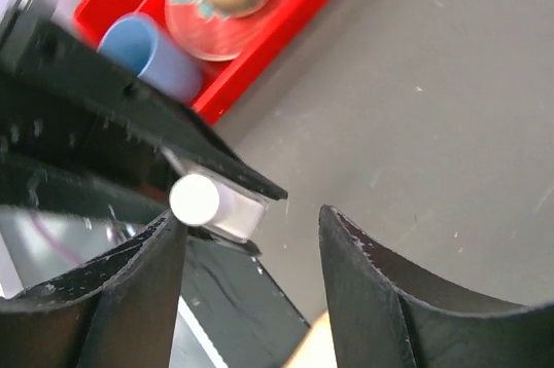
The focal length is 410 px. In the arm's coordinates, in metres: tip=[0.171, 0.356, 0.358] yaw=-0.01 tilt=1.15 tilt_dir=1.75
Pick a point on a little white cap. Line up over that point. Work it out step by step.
Little white cap: pixel (200, 200)
Spot straight below the gripper: (372, 240)
Error right in the image ≈ -0.024 m
Error up in the image ≈ 0.006 m
Image right, in the arm's axes = (cos(yaw), sin(yaw)) = (cos(-0.01), sin(-0.01)) = (1.000, -0.010)
Image up, in the arm's axes = (-sin(yaw), cos(yaw)) = (0.010, 1.000)
Move = error right × image right + error up × image up = -0.024 × (1.000, -0.010) + 0.006 × (0.010, 1.000) = (-0.024, 0.006) m
New position = tip + move = (0.171, 0.356) + (-0.024, 0.006) = (0.147, 0.362) m
Distance to move = √((-0.024)² + 0.006²) = 0.025 m
Lined up to begin with (within 0.02 m)? 0.025 ≥ 0.02, so no
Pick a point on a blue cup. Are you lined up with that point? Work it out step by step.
Blue cup: pixel (134, 41)
Spot straight below the gripper: (372, 240)
Error right in the image ≈ -0.267 m
Error up in the image ≈ 0.249 m
Image right, in the arm's axes = (cos(yaw), sin(yaw)) = (cos(-0.01), sin(-0.01)) = (1.000, -0.010)
Image up, in the arm's axes = (-sin(yaw), cos(yaw)) = (0.010, 1.000)
Move = error right × image right + error up × image up = -0.267 × (1.000, -0.010) + 0.249 × (0.010, 1.000) = (-0.265, 0.252) m
New position = tip + move = (0.171, 0.356) + (-0.265, 0.252) = (-0.094, 0.608) m
Distance to move = √((-0.265)² + 0.252²) = 0.366 m
Lined up (within 0.02 m)? 0.366 ≥ 0.02, so no
